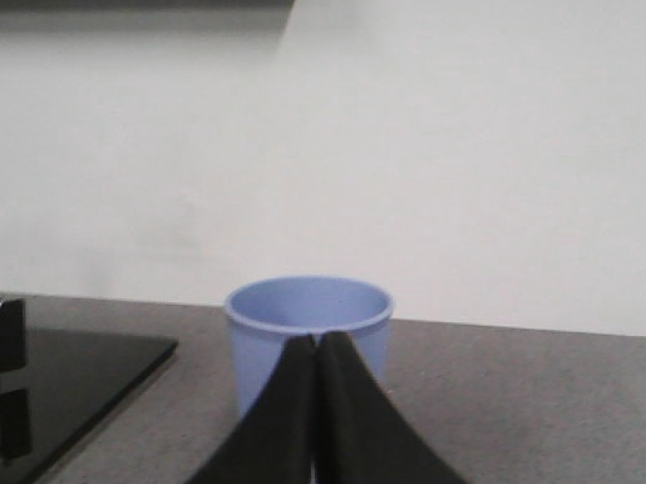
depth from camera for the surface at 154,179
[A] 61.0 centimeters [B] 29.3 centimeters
A
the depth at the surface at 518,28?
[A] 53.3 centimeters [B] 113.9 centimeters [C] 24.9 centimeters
A
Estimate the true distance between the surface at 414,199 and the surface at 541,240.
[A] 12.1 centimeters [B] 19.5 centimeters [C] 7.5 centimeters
A
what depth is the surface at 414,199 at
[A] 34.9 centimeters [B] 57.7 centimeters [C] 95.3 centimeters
B
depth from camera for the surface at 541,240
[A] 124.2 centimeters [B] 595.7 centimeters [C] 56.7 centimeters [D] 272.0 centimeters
C
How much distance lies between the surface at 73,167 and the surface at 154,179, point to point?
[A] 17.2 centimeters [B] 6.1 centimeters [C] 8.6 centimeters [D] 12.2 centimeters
C
